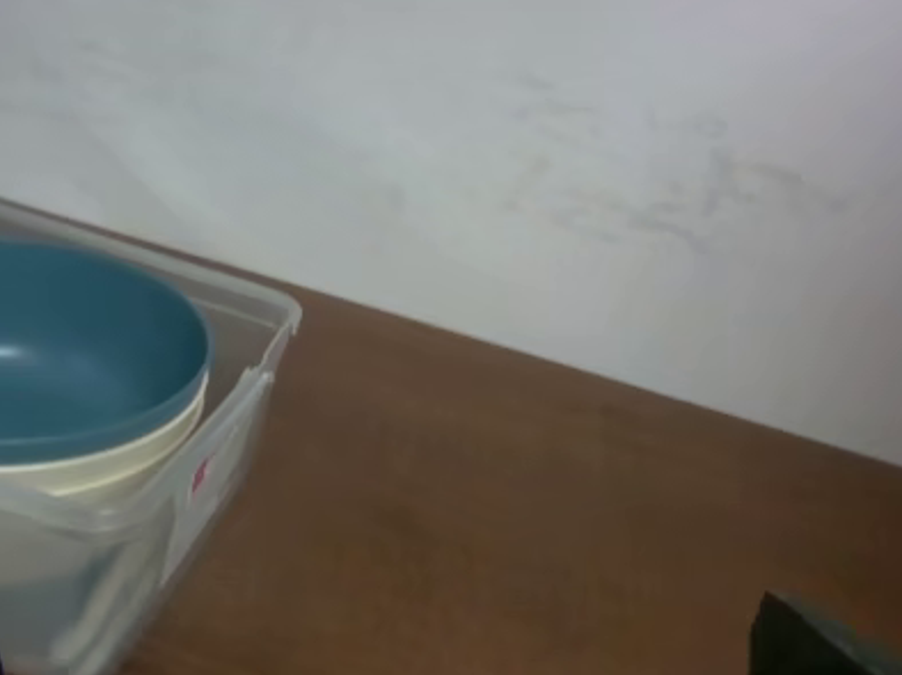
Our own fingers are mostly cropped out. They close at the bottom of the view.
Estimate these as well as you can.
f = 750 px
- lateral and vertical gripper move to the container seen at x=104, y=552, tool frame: 3.1 inches to the left and 2.9 inches down.
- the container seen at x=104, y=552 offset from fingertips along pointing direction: 4.4 inches.
